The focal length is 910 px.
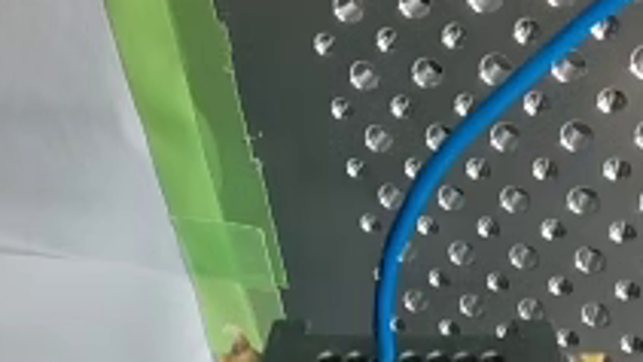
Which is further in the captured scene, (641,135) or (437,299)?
(437,299)

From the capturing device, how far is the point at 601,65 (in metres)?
0.23

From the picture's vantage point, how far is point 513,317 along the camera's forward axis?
11.29 inches

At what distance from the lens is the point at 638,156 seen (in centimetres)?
24.1

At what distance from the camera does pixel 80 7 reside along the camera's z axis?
0.31m

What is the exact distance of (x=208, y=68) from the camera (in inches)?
11.54

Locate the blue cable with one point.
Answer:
(382, 305)

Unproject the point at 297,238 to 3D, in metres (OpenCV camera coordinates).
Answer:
(-0.008, 0.020, 0.312)

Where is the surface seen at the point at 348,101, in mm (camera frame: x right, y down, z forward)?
(8, -23, 275)

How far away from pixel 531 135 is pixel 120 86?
0.14 metres

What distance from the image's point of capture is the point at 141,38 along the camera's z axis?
299 millimetres

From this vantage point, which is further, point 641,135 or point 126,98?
point 126,98

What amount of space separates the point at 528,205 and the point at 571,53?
4.8 centimetres

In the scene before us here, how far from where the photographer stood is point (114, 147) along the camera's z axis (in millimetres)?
335

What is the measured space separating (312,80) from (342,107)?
0.01 meters

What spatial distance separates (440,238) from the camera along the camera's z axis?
0.28 meters

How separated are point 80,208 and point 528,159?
0.18 m

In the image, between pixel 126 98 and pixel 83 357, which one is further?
pixel 83 357
